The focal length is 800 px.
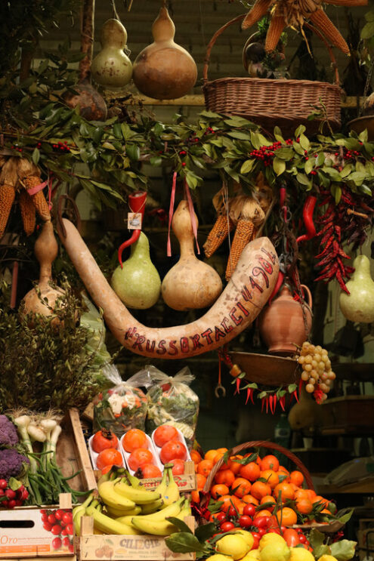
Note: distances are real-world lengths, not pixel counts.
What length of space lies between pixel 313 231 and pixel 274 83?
0.73 m

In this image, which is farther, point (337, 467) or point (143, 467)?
point (337, 467)

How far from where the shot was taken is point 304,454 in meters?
7.31

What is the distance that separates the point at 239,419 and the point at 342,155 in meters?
3.98

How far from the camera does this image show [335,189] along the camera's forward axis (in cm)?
385

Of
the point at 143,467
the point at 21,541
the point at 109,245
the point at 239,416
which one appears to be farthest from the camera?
the point at 239,416

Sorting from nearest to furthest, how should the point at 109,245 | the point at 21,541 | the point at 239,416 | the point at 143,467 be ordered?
the point at 21,541, the point at 143,467, the point at 109,245, the point at 239,416

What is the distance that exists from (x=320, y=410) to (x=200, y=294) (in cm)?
372

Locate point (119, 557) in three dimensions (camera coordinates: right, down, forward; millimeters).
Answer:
(-236, 972, 2793)

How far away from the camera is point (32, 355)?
3404 mm

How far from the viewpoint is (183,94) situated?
3996mm

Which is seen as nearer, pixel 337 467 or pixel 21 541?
pixel 21 541

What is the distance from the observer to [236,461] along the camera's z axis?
3986 millimetres

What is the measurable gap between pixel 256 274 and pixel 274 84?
0.92 metres

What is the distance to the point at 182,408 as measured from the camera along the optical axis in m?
3.72

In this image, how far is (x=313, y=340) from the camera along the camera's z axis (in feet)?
23.7

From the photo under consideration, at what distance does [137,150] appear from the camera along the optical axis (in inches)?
147

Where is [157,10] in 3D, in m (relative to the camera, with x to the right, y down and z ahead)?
(-0.22, -1.97, 5.83)

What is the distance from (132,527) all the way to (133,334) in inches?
38.9

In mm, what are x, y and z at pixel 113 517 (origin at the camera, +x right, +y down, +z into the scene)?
(-274, 886, 2975)

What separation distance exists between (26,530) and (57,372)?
76cm

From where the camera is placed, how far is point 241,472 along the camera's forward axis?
3934mm

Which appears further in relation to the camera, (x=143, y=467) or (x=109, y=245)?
(x=109, y=245)
